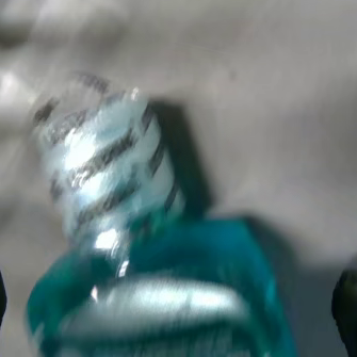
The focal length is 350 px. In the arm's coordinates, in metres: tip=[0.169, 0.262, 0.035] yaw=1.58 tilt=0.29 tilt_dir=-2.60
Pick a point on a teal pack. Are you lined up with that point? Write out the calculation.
Teal pack: pixel (234, 292)
Where the gripper would land: (163, 288)
Error right in the image ~ 0.018 m
Error up in the image ~ 0.008 m
Image right, in the arm's axes = (cos(yaw), sin(yaw)) = (cos(1.58), sin(1.58)) = (-0.009, 1.000)
Image up, in the arm's axes = (-sin(yaw), cos(yaw)) = (-1.000, -0.009)
Move = error right * image right + error up * image up = 0.018 * (-0.009, 1.000) + 0.008 * (-1.000, -0.009) = (-0.008, 0.018) m
Goal = tip + move = (0.169, 0.262) + (-0.008, 0.018) = (0.161, 0.280) m
Distance to move = sqrt((-0.008)**2 + 0.018**2) = 0.01970 m
Lined up (within 0.02 m)? 0.01970 < 0.02, so yes
